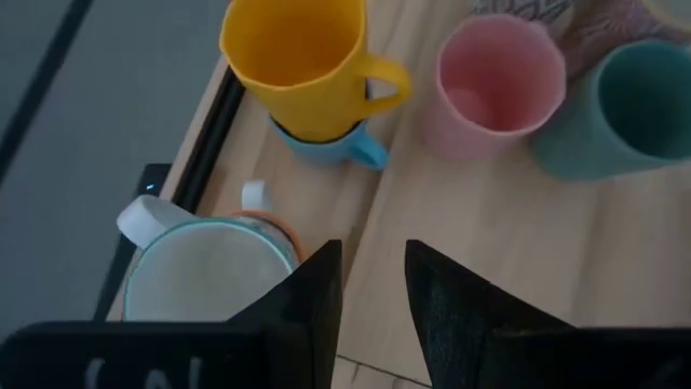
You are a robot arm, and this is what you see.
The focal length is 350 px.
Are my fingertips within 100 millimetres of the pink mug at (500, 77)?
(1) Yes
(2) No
(2) No
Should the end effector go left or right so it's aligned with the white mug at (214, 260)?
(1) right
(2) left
(2) left
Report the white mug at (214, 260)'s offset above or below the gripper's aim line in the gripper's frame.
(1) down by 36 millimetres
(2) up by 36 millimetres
(1) down by 36 millimetres
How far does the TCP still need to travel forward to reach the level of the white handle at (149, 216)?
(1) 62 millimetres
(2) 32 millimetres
(1) 62 millimetres
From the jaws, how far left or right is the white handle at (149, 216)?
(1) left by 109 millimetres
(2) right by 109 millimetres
(1) left by 109 millimetres
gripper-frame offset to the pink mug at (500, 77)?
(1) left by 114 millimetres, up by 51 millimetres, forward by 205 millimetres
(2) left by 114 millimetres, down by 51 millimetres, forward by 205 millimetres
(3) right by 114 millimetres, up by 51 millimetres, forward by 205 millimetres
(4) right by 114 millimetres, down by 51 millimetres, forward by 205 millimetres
(3) right by 114 millimetres, up by 51 millimetres, forward by 205 millimetres
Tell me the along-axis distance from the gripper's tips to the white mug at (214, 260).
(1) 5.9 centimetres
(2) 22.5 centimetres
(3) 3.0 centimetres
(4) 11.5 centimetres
(1) 5.9 centimetres
